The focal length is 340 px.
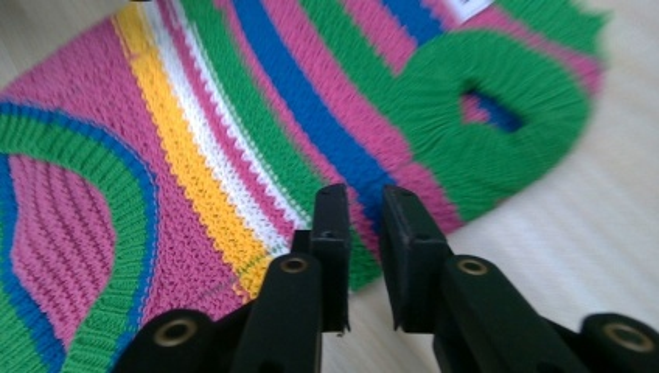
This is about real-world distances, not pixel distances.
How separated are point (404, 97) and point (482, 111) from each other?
29mm

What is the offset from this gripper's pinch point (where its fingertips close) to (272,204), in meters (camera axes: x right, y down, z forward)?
(-0.030, 0.000, 0.016)

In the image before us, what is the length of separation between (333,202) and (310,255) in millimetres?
19

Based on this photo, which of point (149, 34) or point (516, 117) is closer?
point (516, 117)

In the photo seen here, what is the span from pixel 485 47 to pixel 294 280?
0.118m

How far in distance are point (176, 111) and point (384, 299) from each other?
4.51 inches

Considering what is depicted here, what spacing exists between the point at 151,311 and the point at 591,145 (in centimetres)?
17.5

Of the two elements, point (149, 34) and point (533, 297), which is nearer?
point (533, 297)

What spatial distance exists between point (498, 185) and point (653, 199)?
54 mm

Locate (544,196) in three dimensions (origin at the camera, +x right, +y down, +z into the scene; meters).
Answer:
(0.079, 0.004, 0.123)

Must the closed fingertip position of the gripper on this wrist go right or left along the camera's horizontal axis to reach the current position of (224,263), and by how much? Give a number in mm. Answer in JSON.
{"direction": "left", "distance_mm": 48}

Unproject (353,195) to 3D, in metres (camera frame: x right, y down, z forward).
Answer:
(0.009, 0.003, 0.124)

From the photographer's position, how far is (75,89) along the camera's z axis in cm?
15.1

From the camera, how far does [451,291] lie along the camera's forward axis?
6.4 centimetres

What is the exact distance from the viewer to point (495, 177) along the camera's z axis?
11.9 cm

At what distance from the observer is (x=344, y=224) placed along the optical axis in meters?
0.078

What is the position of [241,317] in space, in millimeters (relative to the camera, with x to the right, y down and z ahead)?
(-17, 26, 66)

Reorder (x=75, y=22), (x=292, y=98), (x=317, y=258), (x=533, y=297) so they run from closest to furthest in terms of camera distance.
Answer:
(x=317, y=258) < (x=533, y=297) < (x=292, y=98) < (x=75, y=22)

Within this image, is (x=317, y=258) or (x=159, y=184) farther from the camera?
(x=159, y=184)

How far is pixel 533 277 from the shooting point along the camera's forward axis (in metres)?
0.118

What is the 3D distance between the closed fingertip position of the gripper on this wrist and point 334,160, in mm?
24

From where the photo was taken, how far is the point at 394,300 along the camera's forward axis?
8.0 cm

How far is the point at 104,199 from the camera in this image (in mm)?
142

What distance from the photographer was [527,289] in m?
0.117

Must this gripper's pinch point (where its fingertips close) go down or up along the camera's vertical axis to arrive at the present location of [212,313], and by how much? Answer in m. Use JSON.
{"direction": "down", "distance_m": 0.039}

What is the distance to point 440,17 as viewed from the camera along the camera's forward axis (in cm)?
13.6

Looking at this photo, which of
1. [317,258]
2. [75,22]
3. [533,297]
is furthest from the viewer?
[75,22]
